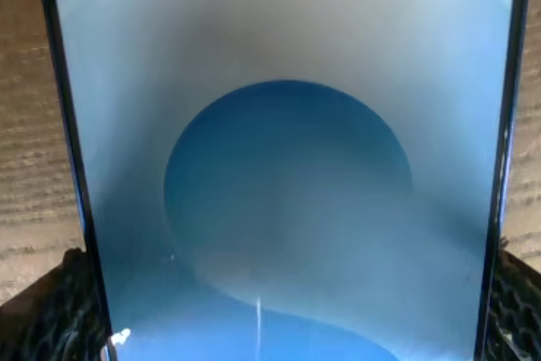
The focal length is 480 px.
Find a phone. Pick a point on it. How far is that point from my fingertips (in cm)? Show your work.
Where the fingertips would meet: at (292, 280), depth ≈ 9.5 cm
Phone: at (285, 29), depth ≈ 6.9 cm
Forward = object depth - fingertip depth = 6.9 - 9.5 = -2.6 cm
Right of the fingertips ≈ -0.1 cm
Down from the fingertips ≈ -4.6 cm
Total distance = √(forward² + right² + down²) = √((-2.6)² + (-0.1)² + (-4.6)²) = 5.3 cm
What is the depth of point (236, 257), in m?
0.082
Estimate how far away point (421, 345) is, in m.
0.088
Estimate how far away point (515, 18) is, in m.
0.070
